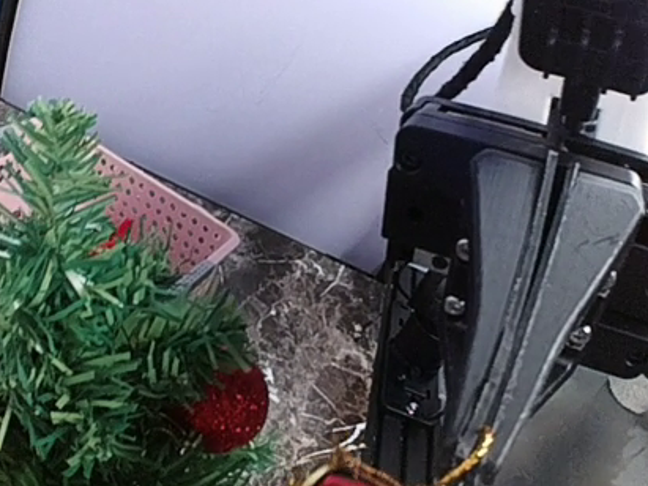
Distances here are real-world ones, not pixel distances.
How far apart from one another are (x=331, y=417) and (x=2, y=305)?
423 mm

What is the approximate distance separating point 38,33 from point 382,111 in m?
0.559

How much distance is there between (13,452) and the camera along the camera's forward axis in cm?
16.8

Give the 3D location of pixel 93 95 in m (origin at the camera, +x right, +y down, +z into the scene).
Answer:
(-0.360, -0.229, 0.773)

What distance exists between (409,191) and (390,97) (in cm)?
57.1

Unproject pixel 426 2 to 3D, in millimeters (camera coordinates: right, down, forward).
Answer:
(129, -305, 632)

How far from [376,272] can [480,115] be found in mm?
673

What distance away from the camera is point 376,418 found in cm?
53.7

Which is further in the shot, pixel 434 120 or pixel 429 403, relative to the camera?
pixel 429 403

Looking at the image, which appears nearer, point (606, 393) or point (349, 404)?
point (349, 404)

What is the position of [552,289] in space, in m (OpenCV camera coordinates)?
(0.050, 0.010, 0.111)

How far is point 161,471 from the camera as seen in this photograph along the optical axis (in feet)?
0.643

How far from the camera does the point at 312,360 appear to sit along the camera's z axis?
0.571m

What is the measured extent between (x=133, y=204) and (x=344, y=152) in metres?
0.305

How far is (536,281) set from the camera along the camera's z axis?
11.3cm

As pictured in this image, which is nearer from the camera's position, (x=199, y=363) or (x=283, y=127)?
(x=199, y=363)

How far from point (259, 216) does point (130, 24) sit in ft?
1.150

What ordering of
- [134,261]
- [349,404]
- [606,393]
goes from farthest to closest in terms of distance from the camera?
[606,393] → [349,404] → [134,261]

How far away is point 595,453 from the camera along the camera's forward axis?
2.052 feet

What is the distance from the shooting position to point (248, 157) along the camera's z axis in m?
0.777

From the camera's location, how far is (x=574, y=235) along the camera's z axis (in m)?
0.117

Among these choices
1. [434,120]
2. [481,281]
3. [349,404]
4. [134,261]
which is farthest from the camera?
[349,404]

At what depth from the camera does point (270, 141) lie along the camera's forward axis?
0.759 m
